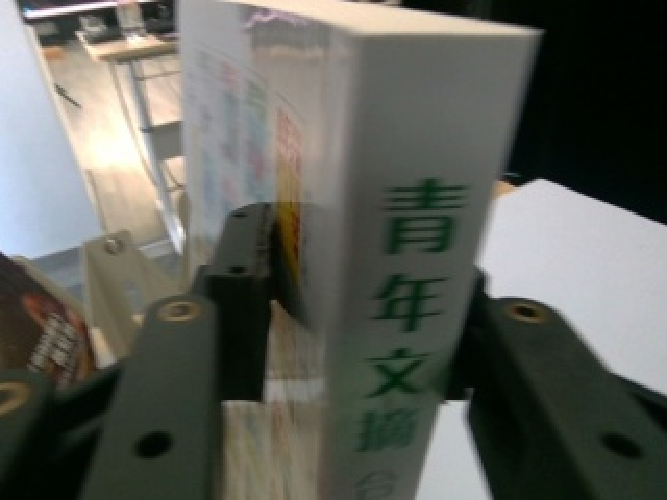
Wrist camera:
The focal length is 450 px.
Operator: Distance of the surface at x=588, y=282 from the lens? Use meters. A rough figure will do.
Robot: Around 0.4 meters
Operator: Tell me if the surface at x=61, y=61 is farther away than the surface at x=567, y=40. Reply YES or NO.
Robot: YES
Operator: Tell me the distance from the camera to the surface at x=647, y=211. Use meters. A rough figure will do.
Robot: Around 1.3 meters
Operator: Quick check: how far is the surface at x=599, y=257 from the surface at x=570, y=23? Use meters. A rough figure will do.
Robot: Around 1.1 meters
